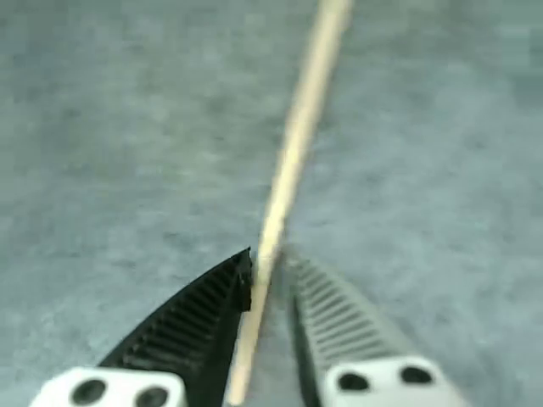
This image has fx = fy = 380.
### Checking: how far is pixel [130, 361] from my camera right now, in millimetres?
82 millimetres or so.

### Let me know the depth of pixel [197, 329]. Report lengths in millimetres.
Around 94 millimetres.

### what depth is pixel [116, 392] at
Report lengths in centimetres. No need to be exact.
I'd estimate 7 centimetres.

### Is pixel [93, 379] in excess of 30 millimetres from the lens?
yes

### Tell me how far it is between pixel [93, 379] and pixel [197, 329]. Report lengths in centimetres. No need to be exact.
My estimate is 3 centimetres.

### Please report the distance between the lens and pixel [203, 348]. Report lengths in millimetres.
It's roughly 89 millimetres from the lens.

